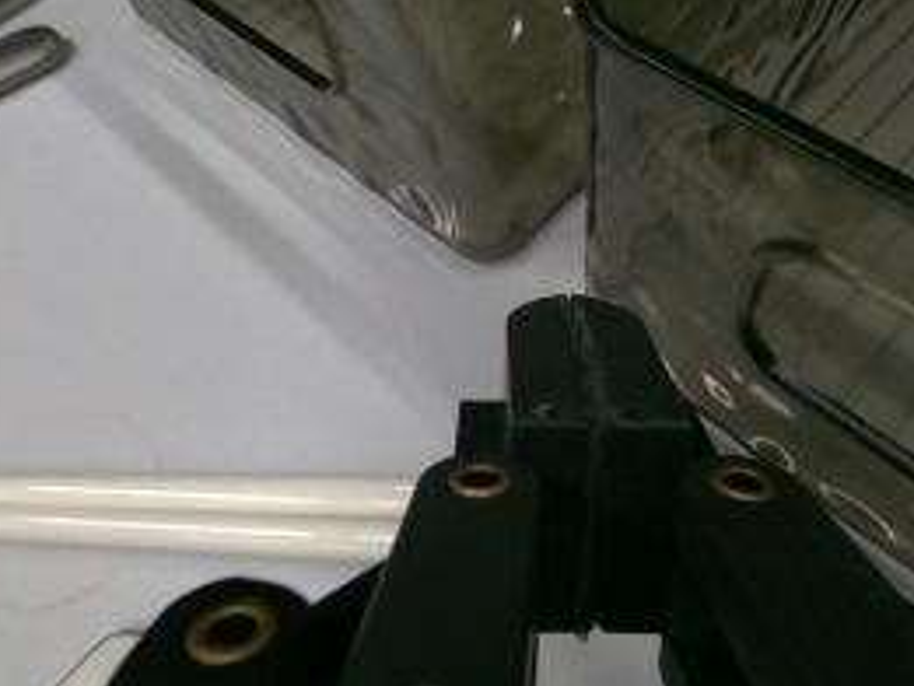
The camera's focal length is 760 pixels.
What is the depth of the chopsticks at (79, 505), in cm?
15.0
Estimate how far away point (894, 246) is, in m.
0.079
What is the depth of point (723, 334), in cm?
11.8
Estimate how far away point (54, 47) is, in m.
0.215
